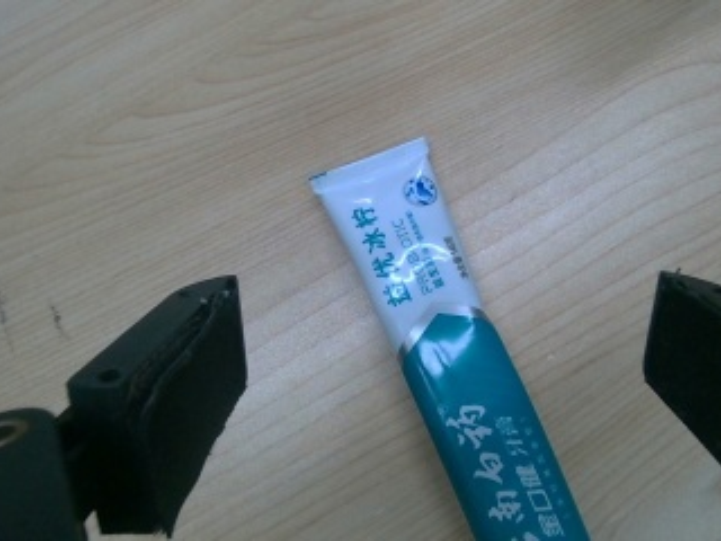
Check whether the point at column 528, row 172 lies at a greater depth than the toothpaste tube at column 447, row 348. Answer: Yes.
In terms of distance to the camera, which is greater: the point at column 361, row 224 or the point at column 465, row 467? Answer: point at column 361, row 224
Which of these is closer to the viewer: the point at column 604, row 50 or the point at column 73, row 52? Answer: point at column 604, row 50
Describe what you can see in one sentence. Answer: A white and teal tube with Chinese writing lies on a light wood-grain surface, between the black jaws of a gripper.
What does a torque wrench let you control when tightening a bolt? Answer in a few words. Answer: How much torque is applied
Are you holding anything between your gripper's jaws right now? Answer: No, the jaws are open.
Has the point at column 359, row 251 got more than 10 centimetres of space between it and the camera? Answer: Yes.
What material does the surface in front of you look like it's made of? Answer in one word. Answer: Wood
